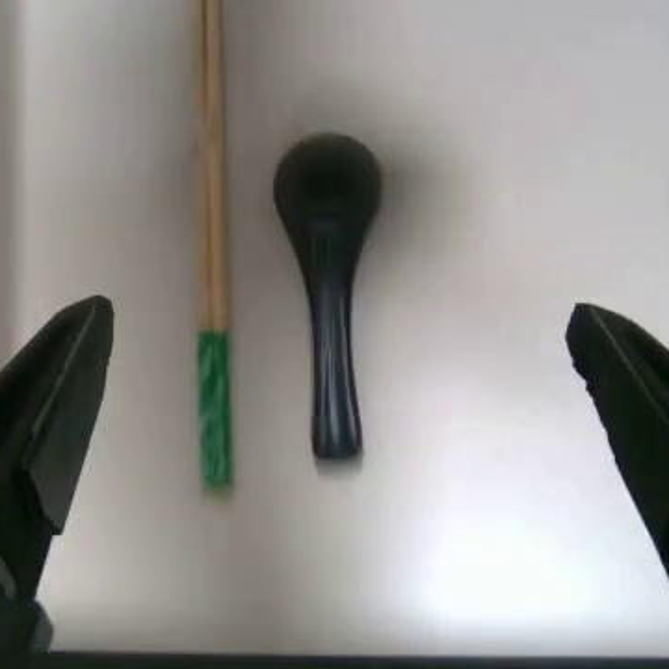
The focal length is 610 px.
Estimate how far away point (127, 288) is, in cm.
27.9
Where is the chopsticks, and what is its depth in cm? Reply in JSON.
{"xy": [210, 279], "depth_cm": 27.6}
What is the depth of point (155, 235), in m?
0.277
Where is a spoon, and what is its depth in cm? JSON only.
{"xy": [331, 296], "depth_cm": 26.4}
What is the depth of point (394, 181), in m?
0.273
